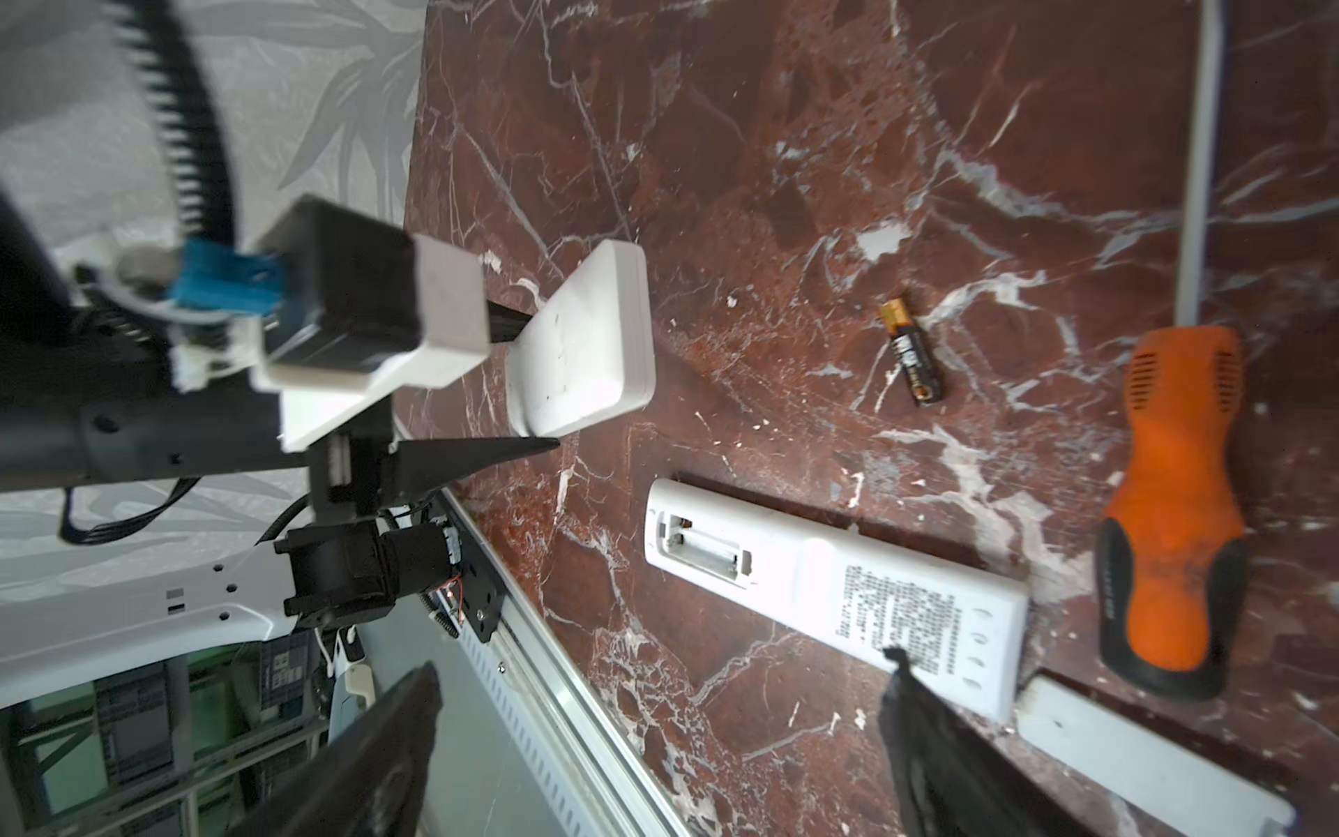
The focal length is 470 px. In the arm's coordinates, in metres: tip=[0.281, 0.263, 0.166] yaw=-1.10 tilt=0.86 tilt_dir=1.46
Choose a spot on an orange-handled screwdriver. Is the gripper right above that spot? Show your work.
Orange-handled screwdriver: pixel (1174, 506)
Where the gripper would land: (895, 531)
Error right in the image ≈ 0.081 m
Error up in the image ≈ 0.025 m
Image right, in the arm's axes = (cos(yaw), sin(yaw)) = (cos(-1.10), sin(-1.10)) = (0.454, -0.891)
Image up, in the arm's axes = (-sin(yaw), cos(yaw)) = (0.891, 0.454)
Move = error right × image right + error up × image up = 0.081 × (0.454, -0.891) + 0.025 × (0.891, 0.454) = (0.059, -0.061) m
New position = tip + move = (0.281, 0.263) + (0.059, -0.061) = (0.340, 0.202) m
Length of the move = √(0.059² + (-0.061)²) = 0.085 m
Lined up (within 0.02 m)? 0.085 ≥ 0.02, so no
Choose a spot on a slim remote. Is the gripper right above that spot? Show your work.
Slim remote: pixel (833, 586)
Where the gripper would land: (895, 531)
Error right in the image ≈ -0.019 m
Error up in the image ≈ -0.022 m
Image right, in the arm's axes = (cos(yaw), sin(yaw)) = (cos(-1.10), sin(-1.10)) = (0.454, -0.891)
Image up, in the arm's axes = (-sin(yaw), cos(yaw)) = (0.891, 0.454)
Move = error right × image right + error up × image up = -0.019 × (0.454, -0.891) + (-0.022) × (0.891, 0.454) = (-0.028, 0.007) m
New position = tip + move = (0.281, 0.263) + (-0.028, 0.007) = (0.253, 0.270) m
Length of the move = √((-0.028)² + 0.007²) = 0.029 m
Lined up (within 0.02 m)? 0.029 ≥ 0.02, so no
